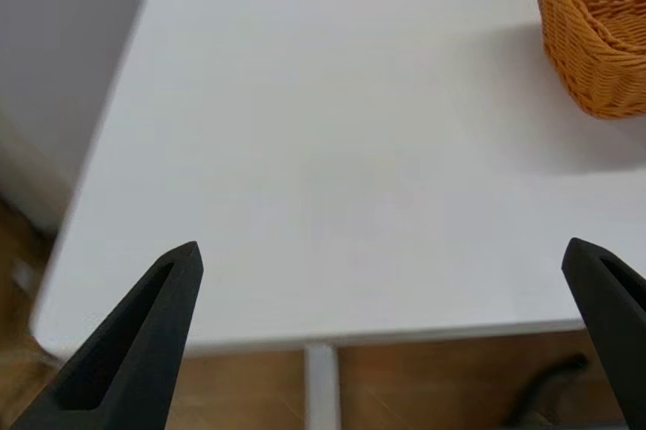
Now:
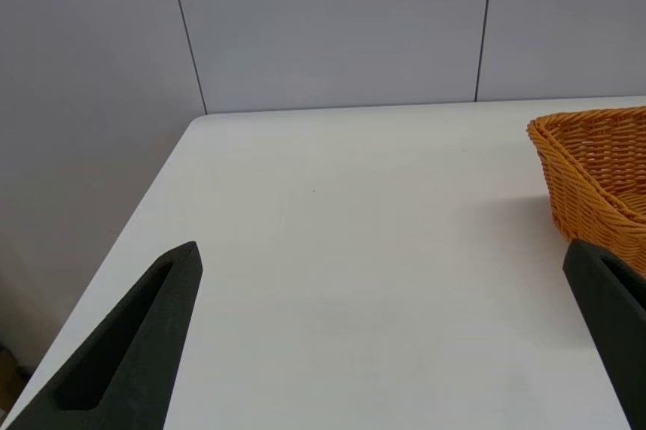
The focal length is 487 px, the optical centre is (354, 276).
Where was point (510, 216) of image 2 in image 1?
[500, 47]
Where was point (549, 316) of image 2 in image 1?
[530, 147]
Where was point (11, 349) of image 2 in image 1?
[20, 208]
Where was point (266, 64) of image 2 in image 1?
out of view
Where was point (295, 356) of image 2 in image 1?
[297, 196]
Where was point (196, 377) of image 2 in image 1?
[211, 220]
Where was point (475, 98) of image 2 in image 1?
out of view
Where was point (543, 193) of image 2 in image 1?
[535, 19]
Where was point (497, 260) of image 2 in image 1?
[485, 94]
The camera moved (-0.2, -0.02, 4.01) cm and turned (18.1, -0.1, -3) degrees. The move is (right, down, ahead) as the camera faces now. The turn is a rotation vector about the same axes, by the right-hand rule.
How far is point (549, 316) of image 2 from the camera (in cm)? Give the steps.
Same point in image 1: (530, 147)
Lens distortion: small
Without the rotation = (530, 147) rotated by (-18.1, 0.1, 3) degrees = (528, 313)
Disparity in x = 528 - 549 = -21 px
Pixels from centre = 528 - 354 = 174 px
Depth = (focal length * move right - pixels from centre * move ahead) / disparity = (487 * (-0.2) - 174 * 4.01) / (-21) = (-97.4 - 697.74) / (-21) = -795.14 / (-21) = 37.9 cm
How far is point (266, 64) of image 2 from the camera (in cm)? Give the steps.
Same point in image 1: out of view, so can't triangulate
Estimated depth ≈ 66.3 cm
